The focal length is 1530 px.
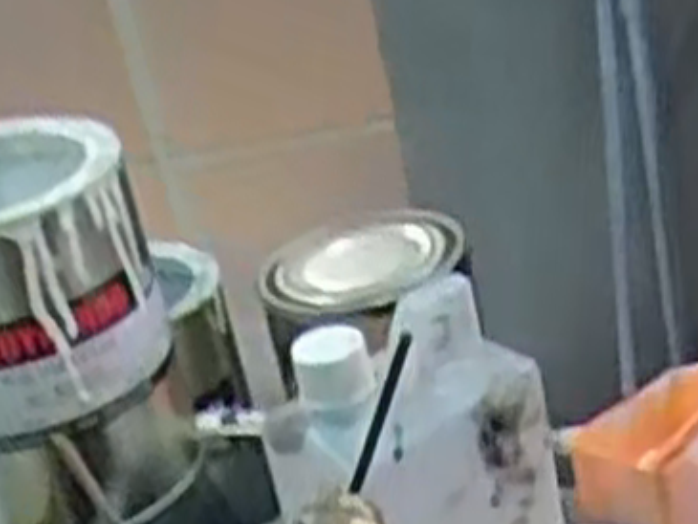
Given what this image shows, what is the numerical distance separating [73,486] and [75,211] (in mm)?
109

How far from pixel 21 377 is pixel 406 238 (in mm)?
276

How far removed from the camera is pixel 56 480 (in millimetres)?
593

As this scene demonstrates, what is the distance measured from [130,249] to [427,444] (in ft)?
0.450

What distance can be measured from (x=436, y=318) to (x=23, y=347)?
0.495ft

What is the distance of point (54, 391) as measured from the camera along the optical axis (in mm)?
575

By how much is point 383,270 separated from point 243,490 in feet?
0.549

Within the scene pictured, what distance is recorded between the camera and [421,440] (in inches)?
21.17

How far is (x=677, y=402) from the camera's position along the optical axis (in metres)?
0.812

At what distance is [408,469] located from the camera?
53.8cm

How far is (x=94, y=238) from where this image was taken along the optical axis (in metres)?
0.576

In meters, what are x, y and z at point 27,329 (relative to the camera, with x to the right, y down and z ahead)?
(-0.114, 0.025, 0.560)

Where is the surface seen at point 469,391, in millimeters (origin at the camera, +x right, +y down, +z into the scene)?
(44, 47, 554)

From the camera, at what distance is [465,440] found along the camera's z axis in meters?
0.548

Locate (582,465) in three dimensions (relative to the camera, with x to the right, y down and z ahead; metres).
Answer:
(0.119, 0.104, 0.772)

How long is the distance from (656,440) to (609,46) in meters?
0.542

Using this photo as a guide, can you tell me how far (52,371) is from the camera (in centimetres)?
57.0

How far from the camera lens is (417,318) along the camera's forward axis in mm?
579
